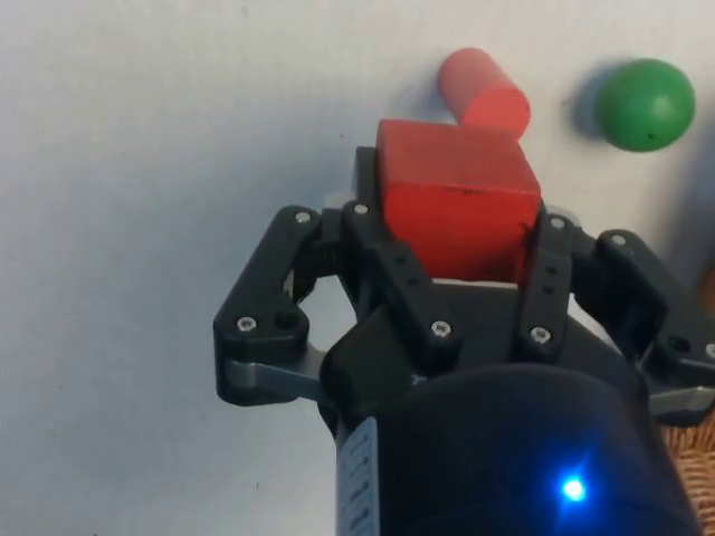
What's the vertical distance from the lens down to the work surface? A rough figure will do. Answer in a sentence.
It's 13in up.

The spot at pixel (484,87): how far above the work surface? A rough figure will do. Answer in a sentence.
It's 2in up.

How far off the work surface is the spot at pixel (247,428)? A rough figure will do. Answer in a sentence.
It's 0in up.

